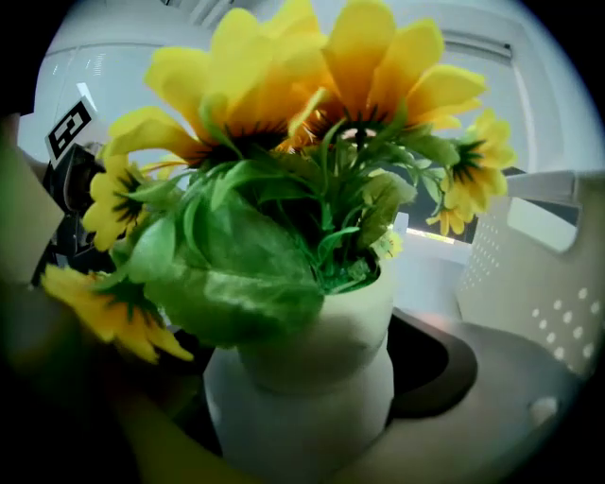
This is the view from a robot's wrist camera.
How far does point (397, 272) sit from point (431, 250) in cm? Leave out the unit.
15.9

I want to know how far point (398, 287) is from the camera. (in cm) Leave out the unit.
16.0

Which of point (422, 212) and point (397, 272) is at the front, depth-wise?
point (397, 272)

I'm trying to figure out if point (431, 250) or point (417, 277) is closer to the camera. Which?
point (417, 277)

